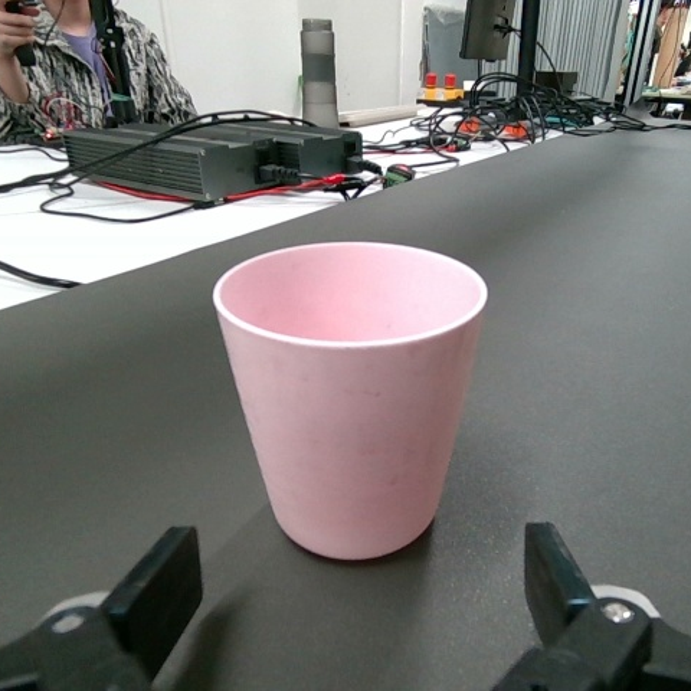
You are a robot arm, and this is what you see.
How much space is there between your fingertips and the pink cup?
Answer: approximately 5.0 cm
